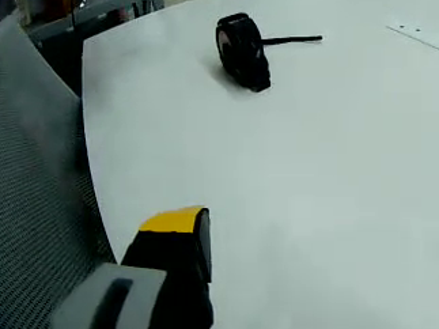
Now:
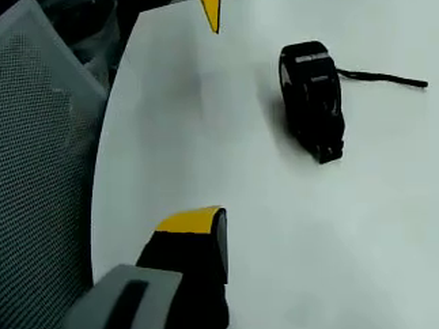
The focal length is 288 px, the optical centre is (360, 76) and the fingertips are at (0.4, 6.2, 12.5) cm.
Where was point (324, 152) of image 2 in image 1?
[259, 84]
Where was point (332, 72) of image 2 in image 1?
[256, 31]
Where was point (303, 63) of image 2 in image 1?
[236, 24]
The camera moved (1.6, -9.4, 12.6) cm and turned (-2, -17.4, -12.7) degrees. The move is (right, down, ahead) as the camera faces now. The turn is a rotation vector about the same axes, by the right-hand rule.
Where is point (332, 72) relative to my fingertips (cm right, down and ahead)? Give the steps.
Same point in image 1: (256, 31)
Lens distortion: too large to triangulate
Depth ≈ 25.3 cm
Right of the camera = (x − centre x) × depth ÷ focal length = (332 − 360) × 25.3 ÷ 288 = -2.5 cm
Down from the camera = (y − centre y) × depth ÷ focal length = (72 − 76) × 25.3 ÷ 288 = -0.4 cm
Offset = (right, down, depth) − fingertips = (-2.5, -0.4, 25.3) − (0.4, 6.2, 12.5) = (-2.9, -6.6, 12.8) cm
Between the fingers? no
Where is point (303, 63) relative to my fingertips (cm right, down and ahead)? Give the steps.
Same point in image 1: (236, 24)
Lens distortion: too large to triangulate
Depth ≈ 25.0 cm
Right of the camera = (x − centre x) × depth ÷ focal length = (303 − 360) × 25.0 ÷ 288 = -4.9 cm
Down from the camera = (y − centre y) × depth ÷ focal length = (63 − 76) × 25.0 ÷ 288 = -1.1 cm
Offset = (right, down, depth) − fingertips = (-4.9, -1.1, 25.0) − (0.4, 6.2, 12.5) = (-5.3, -7.3, 12.5) cm
Between the fingers? no
